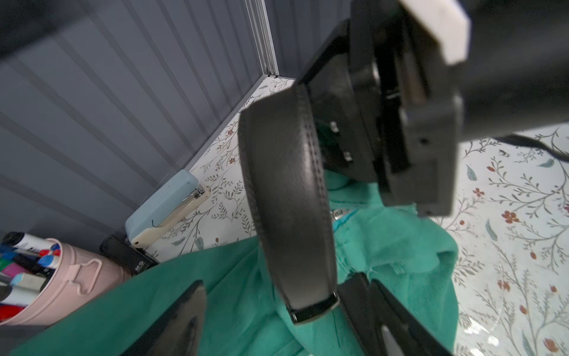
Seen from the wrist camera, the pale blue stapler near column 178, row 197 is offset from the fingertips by nineteen centimetres left.
